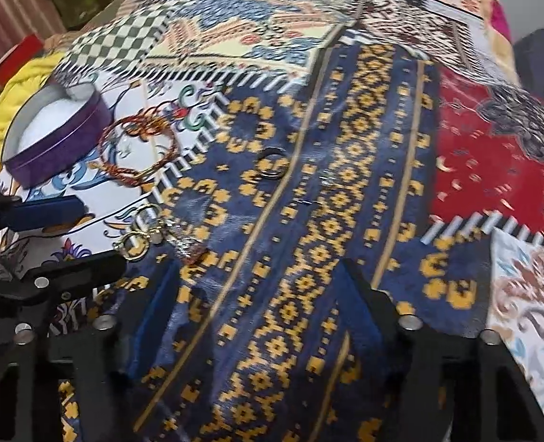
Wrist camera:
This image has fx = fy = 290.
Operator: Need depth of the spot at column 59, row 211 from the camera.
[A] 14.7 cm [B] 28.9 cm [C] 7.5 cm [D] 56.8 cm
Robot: A
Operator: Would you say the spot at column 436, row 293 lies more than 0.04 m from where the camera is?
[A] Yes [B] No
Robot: A
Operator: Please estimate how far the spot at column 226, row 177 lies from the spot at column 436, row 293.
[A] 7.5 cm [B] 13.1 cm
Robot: B
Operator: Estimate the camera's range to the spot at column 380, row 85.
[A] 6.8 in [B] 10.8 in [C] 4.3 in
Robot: A
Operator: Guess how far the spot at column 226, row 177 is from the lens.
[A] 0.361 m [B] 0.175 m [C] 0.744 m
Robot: B
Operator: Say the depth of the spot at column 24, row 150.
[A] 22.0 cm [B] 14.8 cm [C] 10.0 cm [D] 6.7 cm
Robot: B
